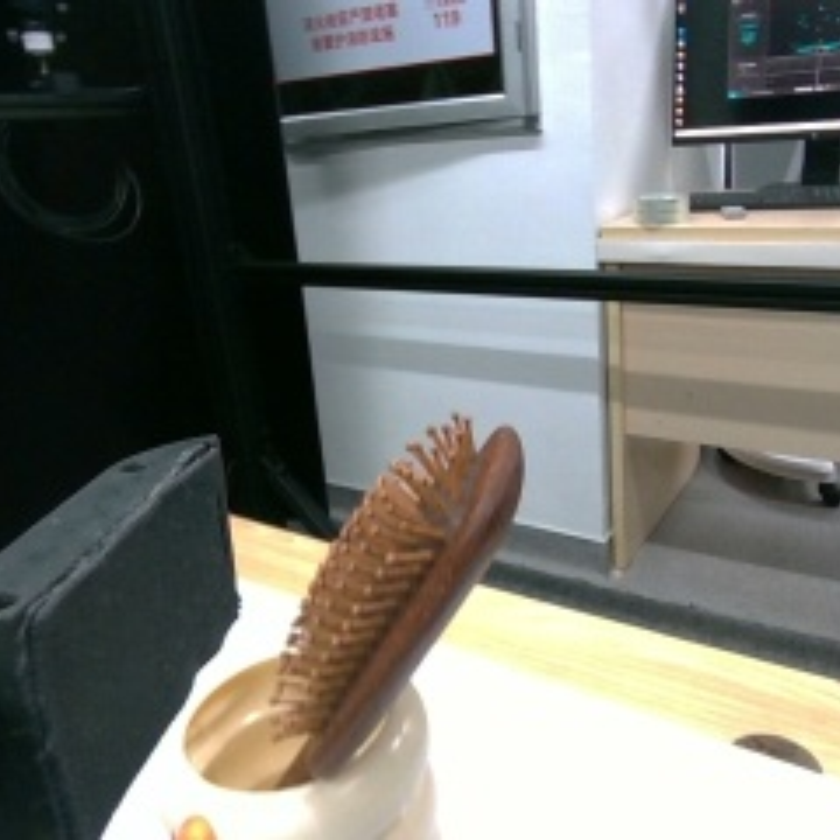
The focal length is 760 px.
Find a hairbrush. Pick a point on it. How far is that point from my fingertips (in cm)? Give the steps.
Where the fingertips would meet: at (562, 463), depth ~ 11.2 cm
Hairbrush: at (414, 547), depth ~ 21.9 cm
Ahead = object depth - fingertip depth = 21.9 - 11.2 = 10.7 cm
Right of the fingertips ~ -3.4 cm
Down from the fingertips ~ 3.0 cm
Total distance = sqrt(ahead**2 + right**2 + down**2) = sqrt(10.7**2 + (-3.4)**2 + 3.0**2) = 11.6 cm
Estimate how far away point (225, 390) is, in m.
1.55
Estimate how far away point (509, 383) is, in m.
1.59
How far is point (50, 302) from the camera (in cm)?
137.9
